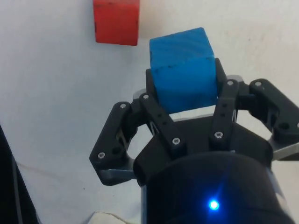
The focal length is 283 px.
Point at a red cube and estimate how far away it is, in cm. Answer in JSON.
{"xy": [116, 21], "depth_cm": 32.0}
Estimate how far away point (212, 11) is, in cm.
36.2
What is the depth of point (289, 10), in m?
0.36
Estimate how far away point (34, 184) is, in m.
0.60
